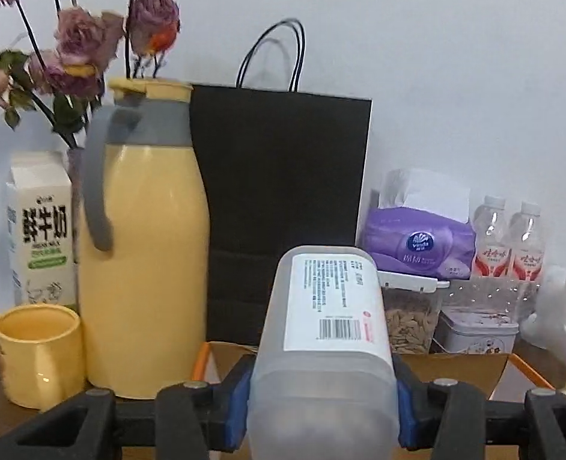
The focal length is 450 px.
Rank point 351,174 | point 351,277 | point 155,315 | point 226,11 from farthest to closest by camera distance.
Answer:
point 226,11 > point 351,174 > point 155,315 > point 351,277

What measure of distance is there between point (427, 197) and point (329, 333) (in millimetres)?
487

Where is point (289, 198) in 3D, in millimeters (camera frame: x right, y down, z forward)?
(8, -37, 538)

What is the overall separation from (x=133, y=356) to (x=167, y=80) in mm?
267

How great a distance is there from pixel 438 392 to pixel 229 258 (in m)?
0.465

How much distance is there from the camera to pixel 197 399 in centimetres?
10.2

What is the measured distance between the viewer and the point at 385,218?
54.1 centimetres

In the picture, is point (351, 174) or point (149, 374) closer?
point (149, 374)

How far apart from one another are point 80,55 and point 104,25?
0.041 metres

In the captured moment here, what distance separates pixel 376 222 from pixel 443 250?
8.8cm

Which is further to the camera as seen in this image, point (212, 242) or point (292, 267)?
point (212, 242)

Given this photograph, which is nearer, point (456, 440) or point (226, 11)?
point (456, 440)

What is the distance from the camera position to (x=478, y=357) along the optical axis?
43.4cm

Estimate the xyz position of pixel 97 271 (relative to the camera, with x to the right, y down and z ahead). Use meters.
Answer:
(-0.177, 0.037, 0.401)

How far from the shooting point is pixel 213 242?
553 millimetres

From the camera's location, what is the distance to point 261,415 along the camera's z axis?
10.8 cm

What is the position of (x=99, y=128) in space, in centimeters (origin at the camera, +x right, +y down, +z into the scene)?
(-15.2, -8.4, 34.2)

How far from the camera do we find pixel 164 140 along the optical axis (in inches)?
16.09

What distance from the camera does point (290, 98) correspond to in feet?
1.711

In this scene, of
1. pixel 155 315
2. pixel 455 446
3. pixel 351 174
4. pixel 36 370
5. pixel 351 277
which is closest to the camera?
pixel 455 446

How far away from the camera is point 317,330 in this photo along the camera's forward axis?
0.419 ft

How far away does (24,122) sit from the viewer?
2.048 feet

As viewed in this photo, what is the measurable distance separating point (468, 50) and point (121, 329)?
0.605 meters
